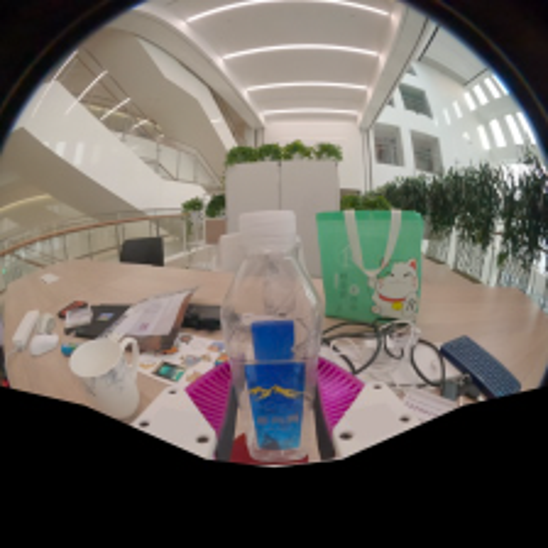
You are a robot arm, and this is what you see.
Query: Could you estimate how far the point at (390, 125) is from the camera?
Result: 4.56m
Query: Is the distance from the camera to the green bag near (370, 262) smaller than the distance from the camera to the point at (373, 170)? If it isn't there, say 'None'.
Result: yep
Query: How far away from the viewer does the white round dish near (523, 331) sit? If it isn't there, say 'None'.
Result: None
